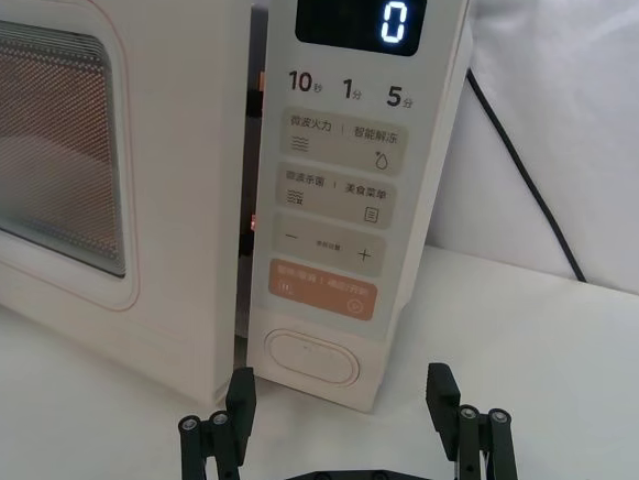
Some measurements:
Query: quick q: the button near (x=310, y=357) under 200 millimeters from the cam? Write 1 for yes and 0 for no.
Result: 0
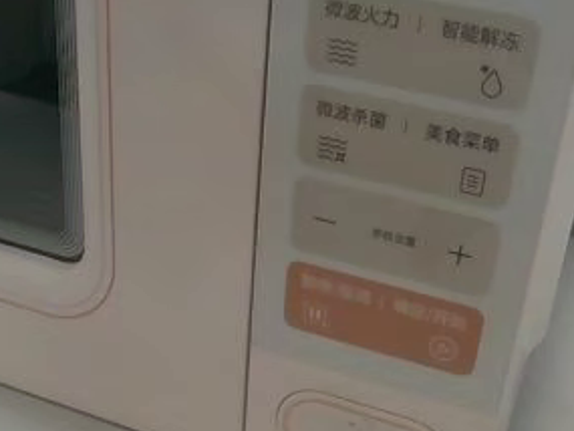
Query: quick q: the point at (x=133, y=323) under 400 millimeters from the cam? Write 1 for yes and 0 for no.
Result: 1
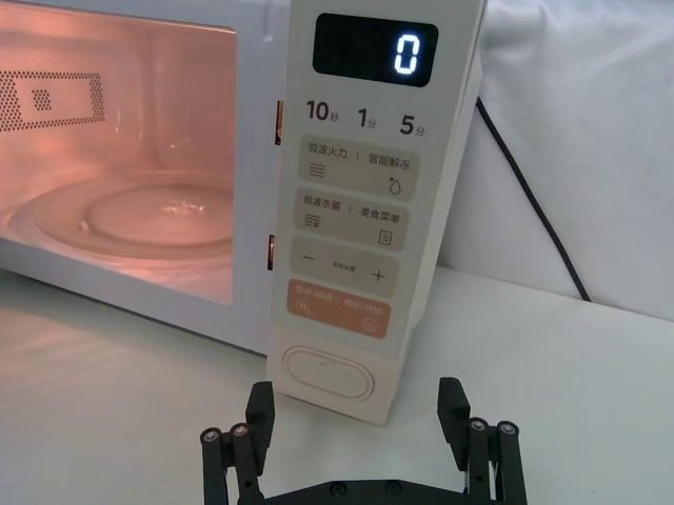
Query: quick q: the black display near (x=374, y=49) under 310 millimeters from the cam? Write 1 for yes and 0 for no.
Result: 1
